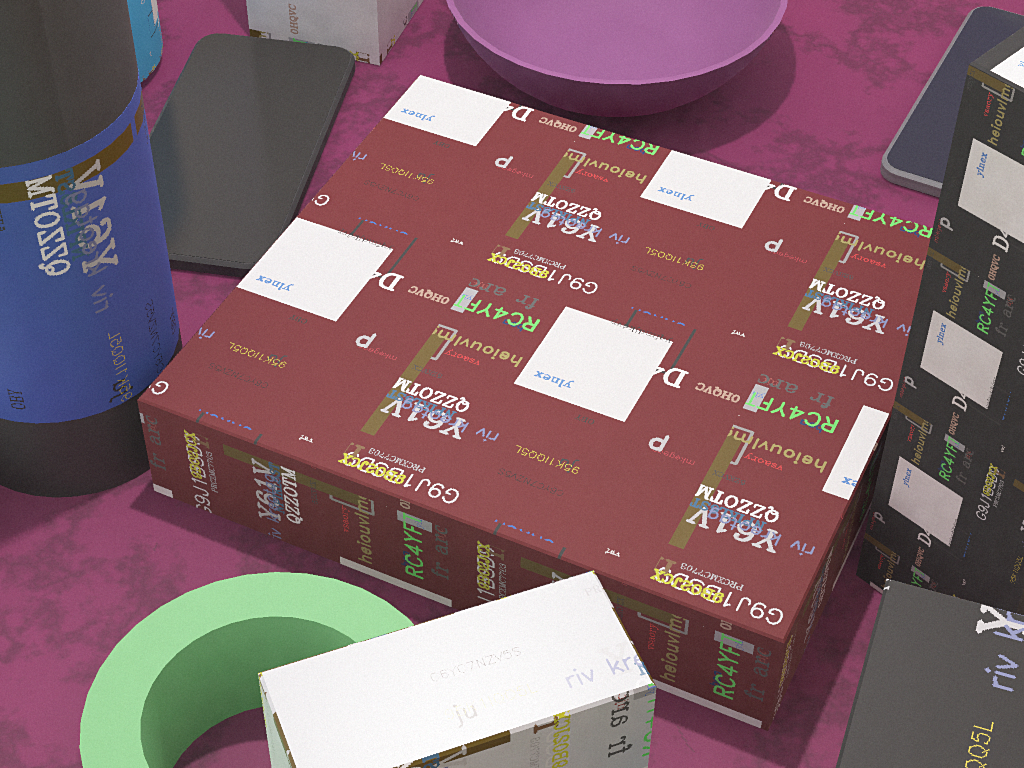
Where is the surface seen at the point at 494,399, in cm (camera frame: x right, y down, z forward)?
(-0.6, 0.5, 66.3)

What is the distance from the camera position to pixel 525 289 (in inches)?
27.69

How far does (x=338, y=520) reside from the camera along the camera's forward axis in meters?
0.655

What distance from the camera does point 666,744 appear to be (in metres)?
0.621

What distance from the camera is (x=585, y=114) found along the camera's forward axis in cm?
84.1

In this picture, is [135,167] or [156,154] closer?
[135,167]

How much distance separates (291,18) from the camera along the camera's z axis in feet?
2.896

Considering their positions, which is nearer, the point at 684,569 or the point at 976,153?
the point at 976,153

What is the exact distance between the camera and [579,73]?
0.876 m

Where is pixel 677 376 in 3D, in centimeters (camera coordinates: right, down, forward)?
(5.9, -0.3, 67.2)

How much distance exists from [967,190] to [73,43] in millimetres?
270

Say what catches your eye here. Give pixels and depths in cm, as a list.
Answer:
- box (559, 383): 66.9 cm

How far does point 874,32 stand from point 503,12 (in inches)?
7.10

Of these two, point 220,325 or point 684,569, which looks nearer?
point 684,569

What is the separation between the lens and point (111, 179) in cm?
61.2

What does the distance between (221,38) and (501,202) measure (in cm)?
21.8

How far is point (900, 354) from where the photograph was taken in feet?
2.233

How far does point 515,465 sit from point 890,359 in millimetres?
146
